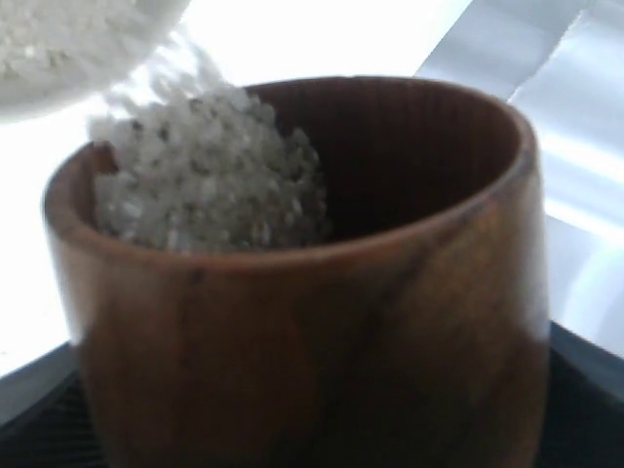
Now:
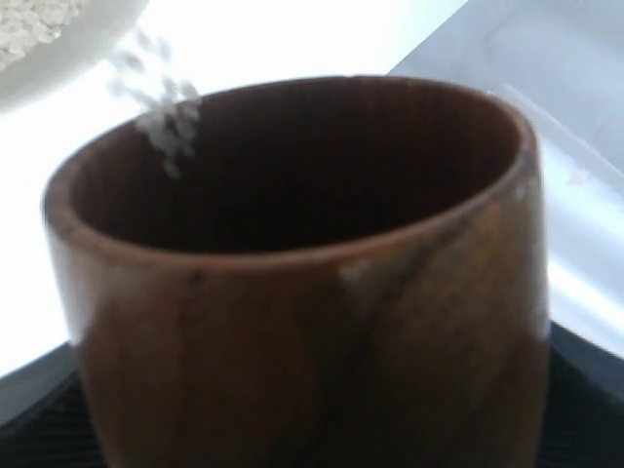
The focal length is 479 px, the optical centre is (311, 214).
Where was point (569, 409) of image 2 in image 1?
on the gripper
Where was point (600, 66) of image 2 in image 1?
out of view
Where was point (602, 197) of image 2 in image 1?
out of view
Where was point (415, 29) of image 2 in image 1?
out of view
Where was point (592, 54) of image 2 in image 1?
out of view
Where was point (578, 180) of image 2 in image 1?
out of view
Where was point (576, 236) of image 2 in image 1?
out of view
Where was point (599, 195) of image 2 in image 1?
out of view
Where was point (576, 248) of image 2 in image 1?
out of view
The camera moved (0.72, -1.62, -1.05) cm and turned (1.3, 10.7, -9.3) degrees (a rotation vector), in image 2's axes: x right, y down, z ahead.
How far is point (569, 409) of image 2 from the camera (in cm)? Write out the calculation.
Same point in image 1: it moves with the camera, so can't triangulate
Estimated depth ≈ 7.6 cm
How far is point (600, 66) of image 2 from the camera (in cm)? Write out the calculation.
Same point in image 1: out of view, so can't triangulate
Estimated depth ≈ 81.8 cm
